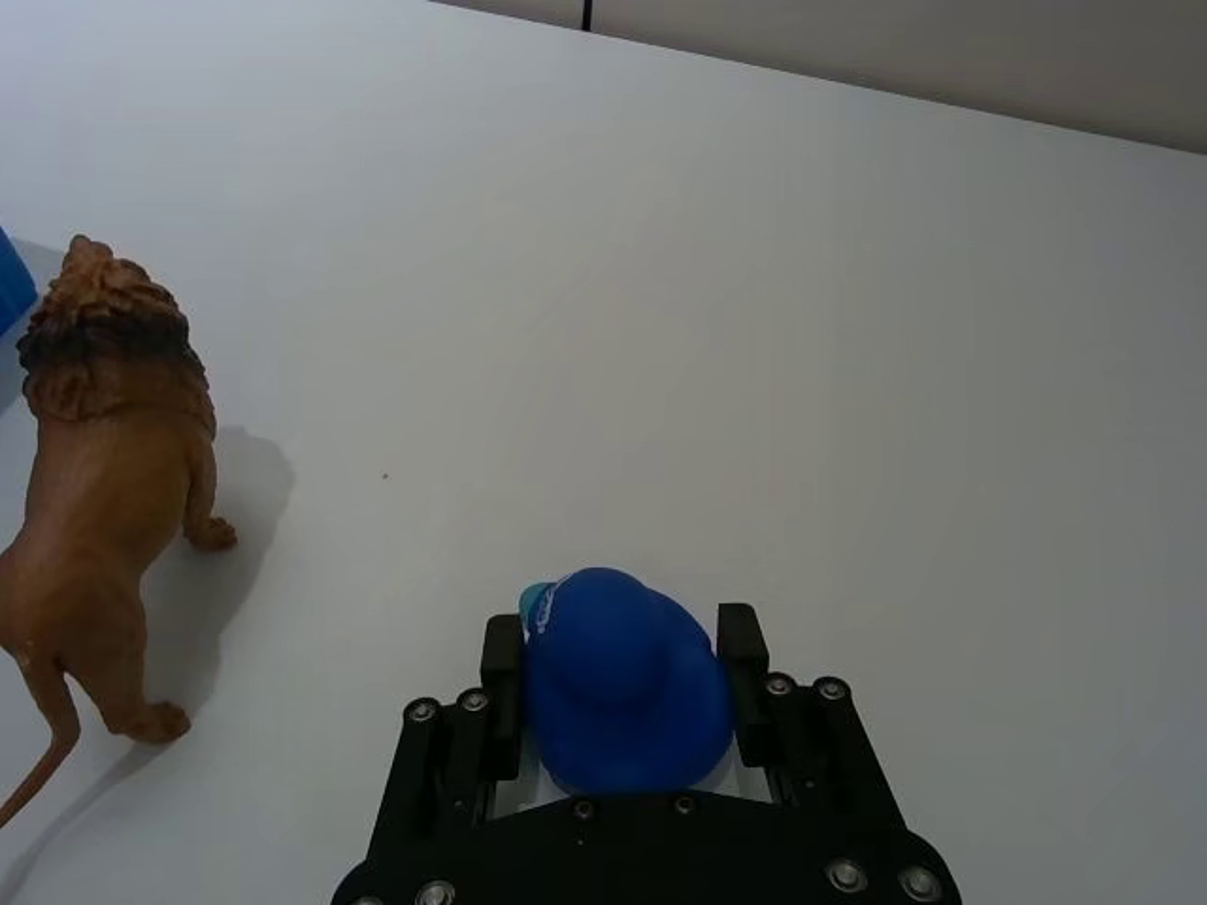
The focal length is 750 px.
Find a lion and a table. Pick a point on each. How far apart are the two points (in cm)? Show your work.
Lion: pixel (97, 472), depth ≈ 14.3 cm
Table: pixel (793, 281), depth ≈ 27.7 cm
Offset across the image ≈ 18.3 cm
Depth offset = 27.7 − 14.3 = 13.4 cm
Distance = √(offset across the image² + depth offset²) = √(18.3² + 13.4²) = 22.7 cm
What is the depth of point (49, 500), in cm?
13.8
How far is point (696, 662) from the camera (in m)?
0.16
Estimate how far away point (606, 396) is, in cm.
23.5
